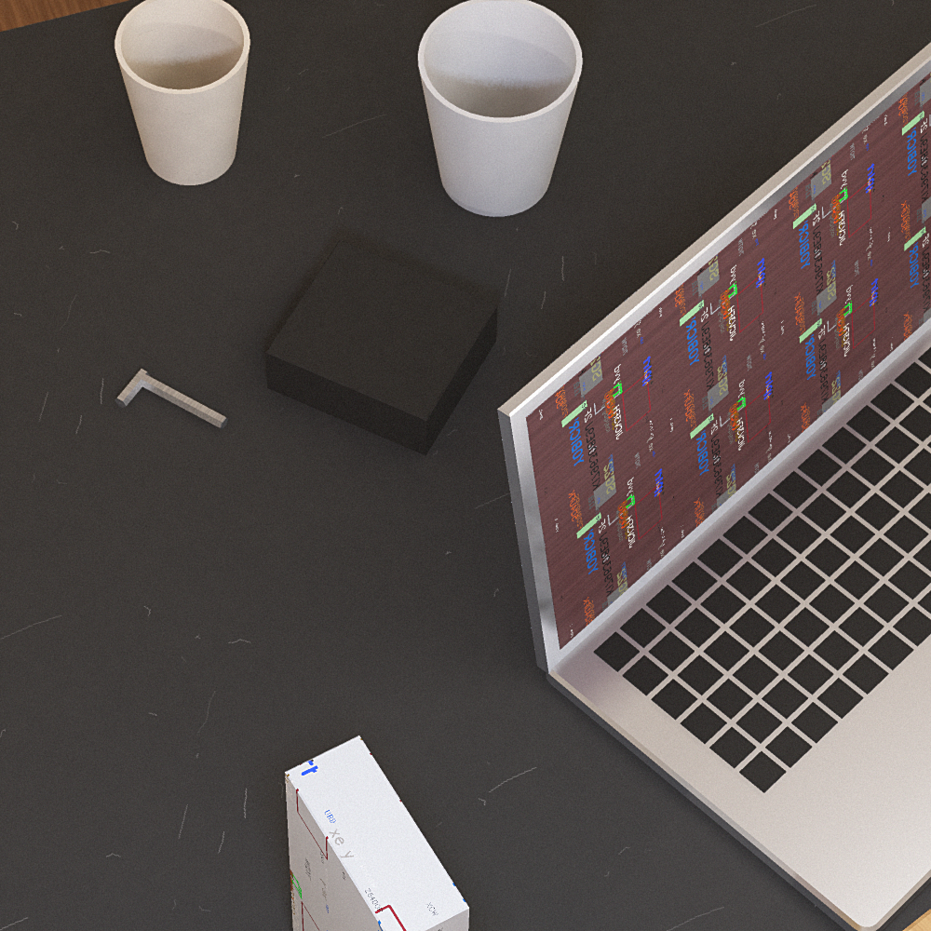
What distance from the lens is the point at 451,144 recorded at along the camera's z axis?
1.83 metres

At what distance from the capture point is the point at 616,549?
169.5 centimetres

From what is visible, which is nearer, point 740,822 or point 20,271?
point 740,822

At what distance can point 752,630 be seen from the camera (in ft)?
5.64

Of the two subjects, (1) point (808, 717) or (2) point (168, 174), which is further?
(2) point (168, 174)

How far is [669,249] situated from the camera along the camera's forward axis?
6.119 feet

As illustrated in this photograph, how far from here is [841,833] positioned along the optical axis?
166.0 centimetres

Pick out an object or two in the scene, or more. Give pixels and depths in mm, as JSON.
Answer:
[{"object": "hex key", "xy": [168, 395], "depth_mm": 1800}]

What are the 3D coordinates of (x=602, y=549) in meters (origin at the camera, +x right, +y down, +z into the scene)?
(0.066, 0.041, 1.685)

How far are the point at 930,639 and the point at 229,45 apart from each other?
48.6 centimetres

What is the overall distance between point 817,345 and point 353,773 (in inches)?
15.30

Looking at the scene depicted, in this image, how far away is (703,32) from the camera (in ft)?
6.40

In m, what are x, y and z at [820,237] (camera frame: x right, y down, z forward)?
(0.171, -0.110, 1.691)

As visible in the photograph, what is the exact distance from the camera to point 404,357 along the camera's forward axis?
1.78 m

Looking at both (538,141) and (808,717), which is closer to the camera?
(808,717)

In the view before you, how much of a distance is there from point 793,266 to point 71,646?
399 millimetres

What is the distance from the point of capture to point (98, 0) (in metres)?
2.98

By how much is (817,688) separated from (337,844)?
32.8 centimetres
